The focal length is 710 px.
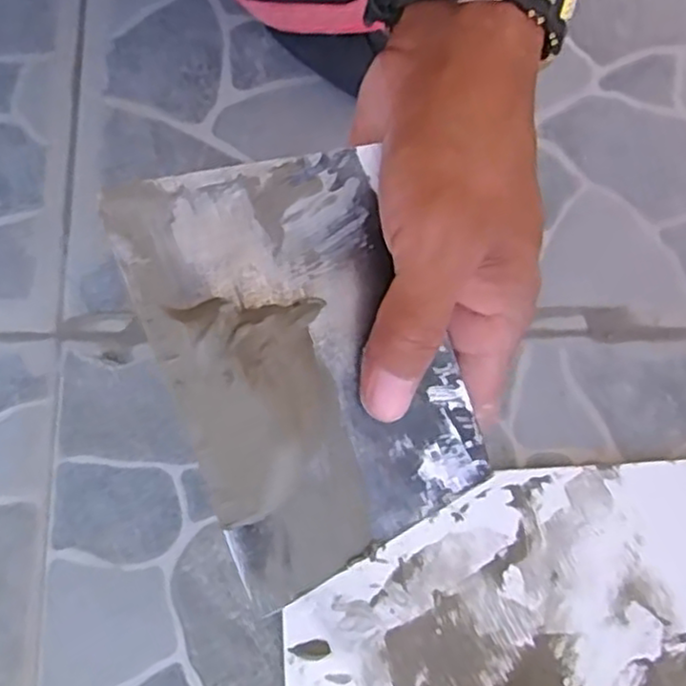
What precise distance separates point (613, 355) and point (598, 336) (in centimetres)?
1.3

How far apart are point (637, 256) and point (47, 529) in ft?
1.196

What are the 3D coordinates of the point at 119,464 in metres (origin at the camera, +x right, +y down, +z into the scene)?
(-0.122, 0.066, 0.379)

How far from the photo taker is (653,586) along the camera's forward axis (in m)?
0.365

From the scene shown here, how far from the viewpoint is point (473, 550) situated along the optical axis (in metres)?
0.367

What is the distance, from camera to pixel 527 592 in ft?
1.190

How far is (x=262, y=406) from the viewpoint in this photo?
8.20 inches

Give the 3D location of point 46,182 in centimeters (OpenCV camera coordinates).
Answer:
(-17.9, -9.6, 41.9)

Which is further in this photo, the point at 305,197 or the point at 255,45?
the point at 255,45

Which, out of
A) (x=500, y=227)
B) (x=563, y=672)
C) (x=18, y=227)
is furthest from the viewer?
(x=18, y=227)

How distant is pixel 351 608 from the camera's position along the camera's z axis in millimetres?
358

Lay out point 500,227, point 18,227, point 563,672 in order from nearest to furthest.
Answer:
point 500,227
point 563,672
point 18,227

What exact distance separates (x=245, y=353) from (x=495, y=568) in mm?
220

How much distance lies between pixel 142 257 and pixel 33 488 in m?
0.220

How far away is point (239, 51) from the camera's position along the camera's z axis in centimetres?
44.5

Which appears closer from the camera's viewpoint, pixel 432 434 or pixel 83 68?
pixel 432 434

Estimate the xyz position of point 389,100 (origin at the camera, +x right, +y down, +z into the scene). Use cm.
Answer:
(1.5, -8.0, 23.9)

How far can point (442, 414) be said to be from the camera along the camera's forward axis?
0.810 ft

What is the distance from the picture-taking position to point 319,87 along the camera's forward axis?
44.1 cm

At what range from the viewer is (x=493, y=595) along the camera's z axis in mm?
362

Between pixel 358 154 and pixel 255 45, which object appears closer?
pixel 358 154

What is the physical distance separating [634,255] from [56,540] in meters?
0.361

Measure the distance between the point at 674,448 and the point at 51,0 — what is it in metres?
0.462
